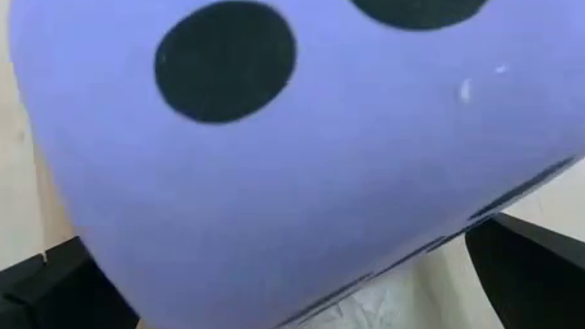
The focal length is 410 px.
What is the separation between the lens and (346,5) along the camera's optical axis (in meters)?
0.053

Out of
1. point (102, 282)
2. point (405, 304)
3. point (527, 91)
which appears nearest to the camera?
point (527, 91)

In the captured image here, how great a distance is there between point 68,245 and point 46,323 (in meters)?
0.019

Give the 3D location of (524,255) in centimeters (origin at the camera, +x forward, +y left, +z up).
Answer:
(8.8, -4.8, -1.9)

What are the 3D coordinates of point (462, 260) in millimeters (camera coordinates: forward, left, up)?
(129, -51, -29)

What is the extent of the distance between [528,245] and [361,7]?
63 mm

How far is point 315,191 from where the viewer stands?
52 mm

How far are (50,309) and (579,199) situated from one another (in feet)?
0.508

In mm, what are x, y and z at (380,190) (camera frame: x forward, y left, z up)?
(52, -11, -3)

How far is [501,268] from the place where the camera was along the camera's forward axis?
9.6cm

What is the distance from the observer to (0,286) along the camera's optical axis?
62 mm

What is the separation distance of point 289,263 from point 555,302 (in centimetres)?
5.8

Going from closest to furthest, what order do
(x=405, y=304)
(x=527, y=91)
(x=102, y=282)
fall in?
1. (x=527, y=91)
2. (x=102, y=282)
3. (x=405, y=304)

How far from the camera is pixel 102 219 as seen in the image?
0.185ft

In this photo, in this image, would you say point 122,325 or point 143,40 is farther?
point 122,325

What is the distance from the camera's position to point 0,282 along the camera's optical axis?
0.064m

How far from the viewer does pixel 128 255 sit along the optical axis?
0.056 metres

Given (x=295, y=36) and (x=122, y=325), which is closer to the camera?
(x=295, y=36)

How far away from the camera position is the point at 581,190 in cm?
14.3

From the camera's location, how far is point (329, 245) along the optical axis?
5.4cm

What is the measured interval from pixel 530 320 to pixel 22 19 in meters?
0.108

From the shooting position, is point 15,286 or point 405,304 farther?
point 405,304
